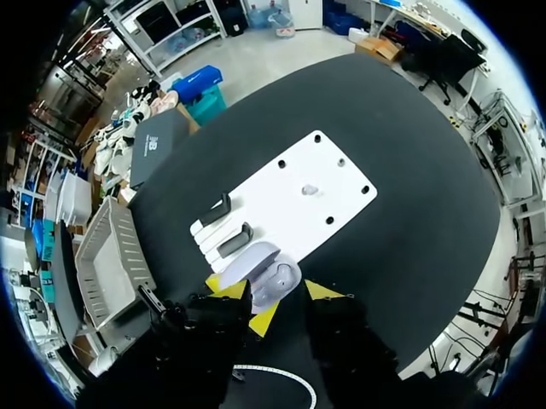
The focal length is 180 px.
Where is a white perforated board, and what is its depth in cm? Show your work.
Location: (287, 217)
Edges: (253, 175), (312, 251)
Span in pixels = sqrt((312 - 253)^2 + (251 - 175)^2) = 96 px
Physical span: about 15.8 cm
Depth = focal length * physical span / span in pixels = 180 * 15.8 / 96 = 29.6 cm
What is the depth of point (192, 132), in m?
0.690
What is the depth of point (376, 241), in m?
0.261
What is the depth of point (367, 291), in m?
0.250
